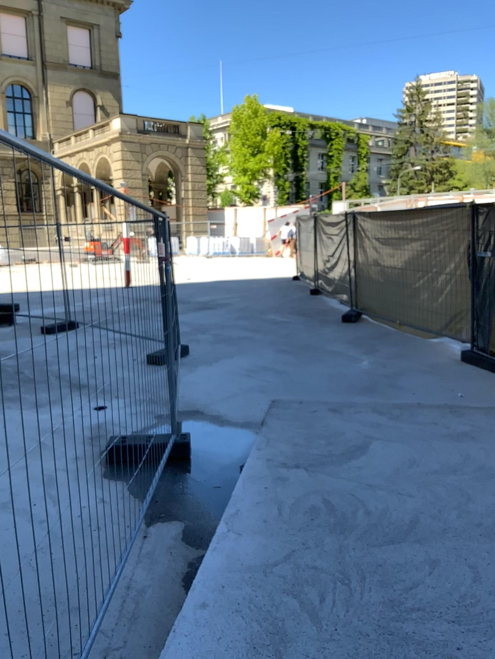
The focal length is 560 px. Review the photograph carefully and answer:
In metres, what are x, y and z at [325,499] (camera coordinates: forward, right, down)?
(3.41, 0.47, 1.06)

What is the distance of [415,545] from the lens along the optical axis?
2.85 meters

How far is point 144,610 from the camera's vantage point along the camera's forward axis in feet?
8.74

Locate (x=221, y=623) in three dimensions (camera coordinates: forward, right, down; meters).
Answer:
(2.26, -0.11, 1.21)

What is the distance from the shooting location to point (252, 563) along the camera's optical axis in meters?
2.70

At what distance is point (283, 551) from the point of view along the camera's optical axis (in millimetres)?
2816

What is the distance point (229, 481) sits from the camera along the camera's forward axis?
159 inches

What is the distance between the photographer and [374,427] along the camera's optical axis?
477 centimetres

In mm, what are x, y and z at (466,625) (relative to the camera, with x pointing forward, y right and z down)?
(2254, 885, 1211)

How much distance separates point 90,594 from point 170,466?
1.64m

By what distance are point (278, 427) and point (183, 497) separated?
4.21 feet

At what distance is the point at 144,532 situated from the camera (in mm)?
3383

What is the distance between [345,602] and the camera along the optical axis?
94.3 inches

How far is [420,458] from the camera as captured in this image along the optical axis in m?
4.07
